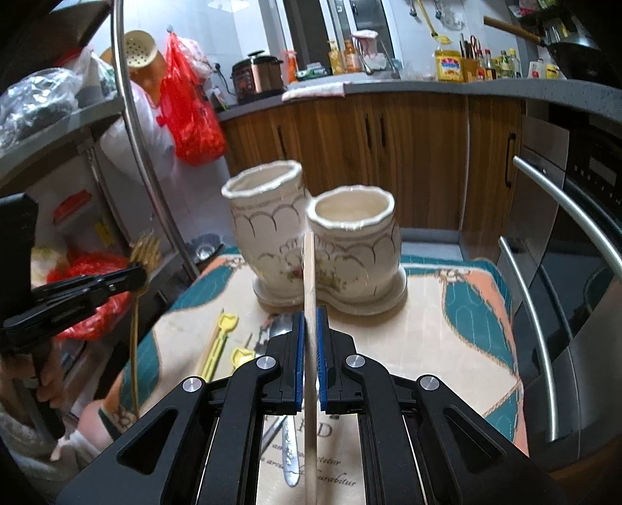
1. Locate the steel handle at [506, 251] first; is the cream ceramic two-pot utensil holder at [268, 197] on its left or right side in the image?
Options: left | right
left
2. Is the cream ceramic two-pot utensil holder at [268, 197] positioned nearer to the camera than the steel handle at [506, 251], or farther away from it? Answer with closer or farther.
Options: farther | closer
closer
